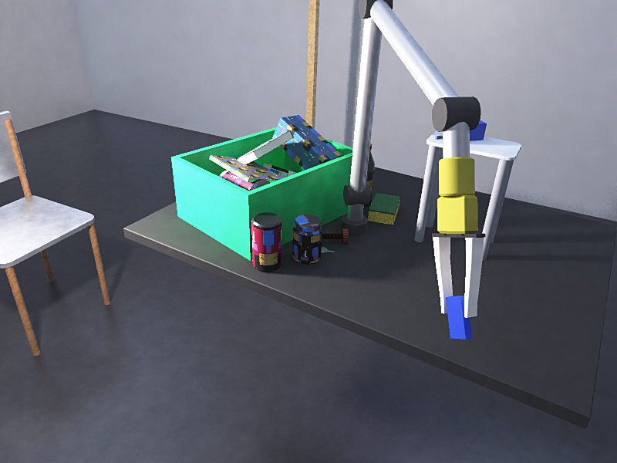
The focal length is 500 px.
Prompt: How much depth separates the can at pixel [267, 241] from the sponge at pixel [383, 208]? Tell me briefly.
Response: by 255 millimeters

Prompt: Next: the jar at pixel [307, 239] or the spot at pixel [70, 283], which is closer to the camera? Tell me briefly.
Response: The jar at pixel [307, 239] sits closer.

Prompt: I wonder if the spot at pixel [439, 238] is further away from the camera than the book at pixel [246, 170]. True or false?
Response: false

Prompt: Which is farther out, the spot at pixel [519, 267] or the spot at pixel [232, 339]? Tell me briefly.
Response: The spot at pixel [232, 339] is the farther one.

